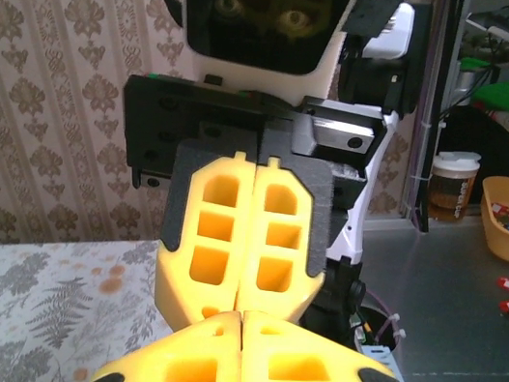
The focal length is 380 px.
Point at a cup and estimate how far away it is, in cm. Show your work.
Pixel: (454, 170)
Edges: (445, 221), (458, 152)
Size in pixels = sqrt((458 - 445)**2 + (221 - 152)**2) = 70 px
Physical size ~ 14.5 cm
Distance = focal length * physical size / size in pixels = 380 * 14.5 / 70 = 78.7 cm
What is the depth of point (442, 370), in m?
0.494
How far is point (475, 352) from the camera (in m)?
0.517
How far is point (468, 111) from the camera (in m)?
1.182
